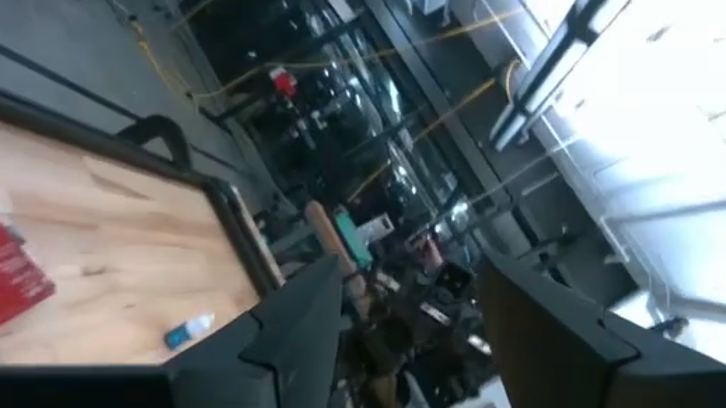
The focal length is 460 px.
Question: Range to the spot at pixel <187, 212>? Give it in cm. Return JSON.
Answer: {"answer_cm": 69}

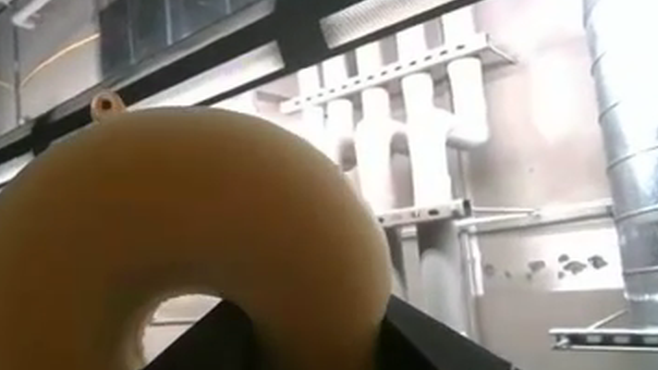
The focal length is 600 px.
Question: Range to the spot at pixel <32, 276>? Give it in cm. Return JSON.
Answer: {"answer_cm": 9}

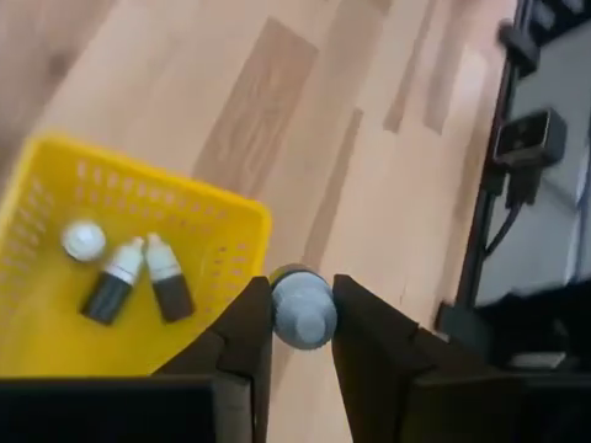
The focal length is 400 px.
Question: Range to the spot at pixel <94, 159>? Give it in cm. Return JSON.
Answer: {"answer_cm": 18}

